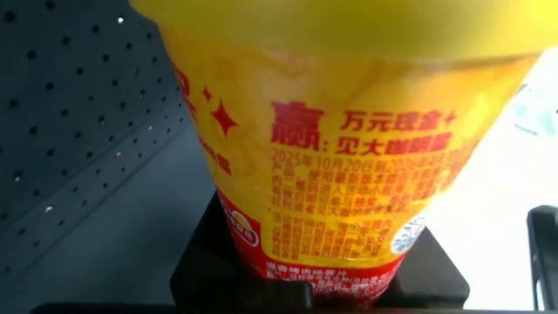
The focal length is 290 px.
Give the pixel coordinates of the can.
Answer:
[349,174]

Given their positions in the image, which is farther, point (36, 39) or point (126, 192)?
point (126, 192)

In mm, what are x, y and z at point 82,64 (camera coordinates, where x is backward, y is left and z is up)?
(-219, 151, 74)

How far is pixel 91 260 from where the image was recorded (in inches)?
10.51

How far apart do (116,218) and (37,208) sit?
70 mm

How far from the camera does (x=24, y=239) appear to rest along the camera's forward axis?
240mm

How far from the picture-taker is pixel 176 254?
11.35 inches

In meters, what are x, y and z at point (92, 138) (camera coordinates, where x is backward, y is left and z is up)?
(-0.257, 0.167, 0.020)

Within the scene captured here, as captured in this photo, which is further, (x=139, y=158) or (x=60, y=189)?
(x=139, y=158)

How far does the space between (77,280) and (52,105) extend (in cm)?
15.7

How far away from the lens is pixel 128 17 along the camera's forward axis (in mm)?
237

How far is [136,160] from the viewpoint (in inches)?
12.78

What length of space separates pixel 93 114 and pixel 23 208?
93 millimetres

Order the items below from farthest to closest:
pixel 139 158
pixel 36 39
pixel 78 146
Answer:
1. pixel 139 158
2. pixel 78 146
3. pixel 36 39

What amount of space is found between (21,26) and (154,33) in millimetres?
109

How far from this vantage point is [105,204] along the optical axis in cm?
30.2

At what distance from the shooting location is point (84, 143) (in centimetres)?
25.0

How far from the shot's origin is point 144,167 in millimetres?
341
